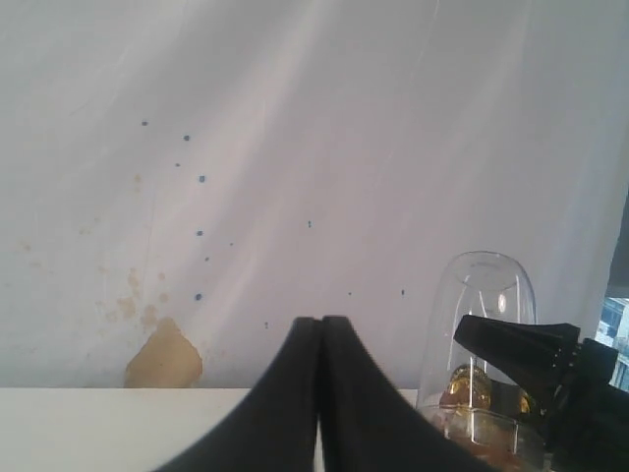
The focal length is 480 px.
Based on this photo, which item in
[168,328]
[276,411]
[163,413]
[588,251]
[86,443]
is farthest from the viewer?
[588,251]

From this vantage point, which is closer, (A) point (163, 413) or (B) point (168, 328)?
(A) point (163, 413)

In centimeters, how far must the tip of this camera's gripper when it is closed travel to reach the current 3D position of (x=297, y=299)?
69.9

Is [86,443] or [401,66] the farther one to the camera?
[401,66]

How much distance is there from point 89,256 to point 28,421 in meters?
0.226

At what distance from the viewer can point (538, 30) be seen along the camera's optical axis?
31.18 inches

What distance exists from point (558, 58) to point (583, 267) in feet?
1.280

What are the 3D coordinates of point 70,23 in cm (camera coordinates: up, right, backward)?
(24.9, -31.7, -63.8)

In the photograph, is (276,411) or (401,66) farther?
(401,66)

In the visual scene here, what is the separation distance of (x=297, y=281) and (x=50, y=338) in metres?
0.379

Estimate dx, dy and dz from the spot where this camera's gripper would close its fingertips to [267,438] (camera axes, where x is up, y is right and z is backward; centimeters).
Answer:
(0.1, -0.8, 5.2)

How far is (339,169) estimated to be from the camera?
2.529 feet

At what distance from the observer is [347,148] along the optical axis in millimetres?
765

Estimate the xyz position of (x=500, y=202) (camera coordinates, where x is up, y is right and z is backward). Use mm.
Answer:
(21, 327, -849)

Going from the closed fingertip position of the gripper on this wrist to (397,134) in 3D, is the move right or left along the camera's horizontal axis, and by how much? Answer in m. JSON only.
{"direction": "right", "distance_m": 0.133}

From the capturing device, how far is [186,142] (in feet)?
2.321

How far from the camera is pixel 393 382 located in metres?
0.894

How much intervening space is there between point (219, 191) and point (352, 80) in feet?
0.867

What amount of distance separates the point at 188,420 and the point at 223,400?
2.76 inches

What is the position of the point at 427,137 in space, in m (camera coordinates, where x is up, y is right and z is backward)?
(0.125, 0.185, -0.791)

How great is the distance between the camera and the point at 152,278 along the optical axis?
2.439 ft

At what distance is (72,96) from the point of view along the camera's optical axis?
659mm

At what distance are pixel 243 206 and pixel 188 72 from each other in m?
0.211

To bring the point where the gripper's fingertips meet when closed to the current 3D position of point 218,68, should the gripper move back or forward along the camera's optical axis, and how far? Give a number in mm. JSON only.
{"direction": "forward", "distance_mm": 574}

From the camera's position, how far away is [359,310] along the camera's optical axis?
2.762 feet

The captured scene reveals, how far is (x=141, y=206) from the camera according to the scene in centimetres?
71.4

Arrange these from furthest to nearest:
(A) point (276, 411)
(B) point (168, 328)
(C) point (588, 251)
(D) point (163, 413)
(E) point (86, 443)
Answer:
(C) point (588, 251), (B) point (168, 328), (D) point (163, 413), (E) point (86, 443), (A) point (276, 411)
